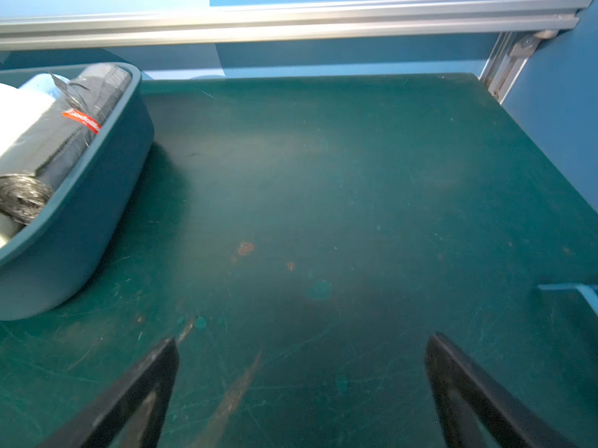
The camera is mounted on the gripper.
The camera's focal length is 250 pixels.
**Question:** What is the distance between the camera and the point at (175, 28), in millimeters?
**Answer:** Roughly 320 millimeters.

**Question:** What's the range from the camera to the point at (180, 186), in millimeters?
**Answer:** Roughly 250 millimeters.

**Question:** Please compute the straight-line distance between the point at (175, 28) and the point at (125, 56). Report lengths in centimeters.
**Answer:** Roughly 10.5 centimeters.

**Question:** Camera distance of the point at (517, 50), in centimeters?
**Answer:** Roughly 31.9 centimeters.

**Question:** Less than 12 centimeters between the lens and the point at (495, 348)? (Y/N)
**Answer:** N.

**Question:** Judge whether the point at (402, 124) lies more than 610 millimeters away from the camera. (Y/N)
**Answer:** N.

